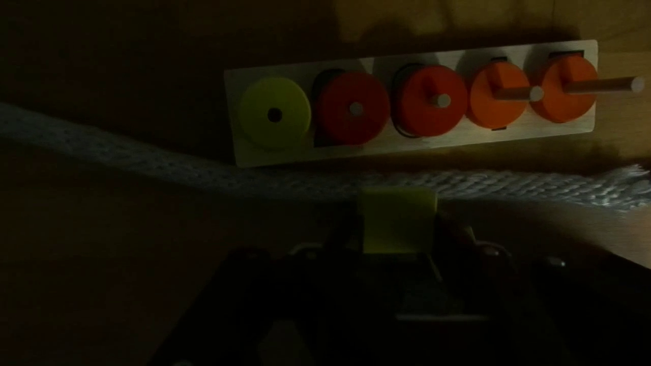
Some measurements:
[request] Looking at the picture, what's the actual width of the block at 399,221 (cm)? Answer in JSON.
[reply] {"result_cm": 3.0}
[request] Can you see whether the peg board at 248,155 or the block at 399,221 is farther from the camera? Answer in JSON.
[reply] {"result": "peg board"}
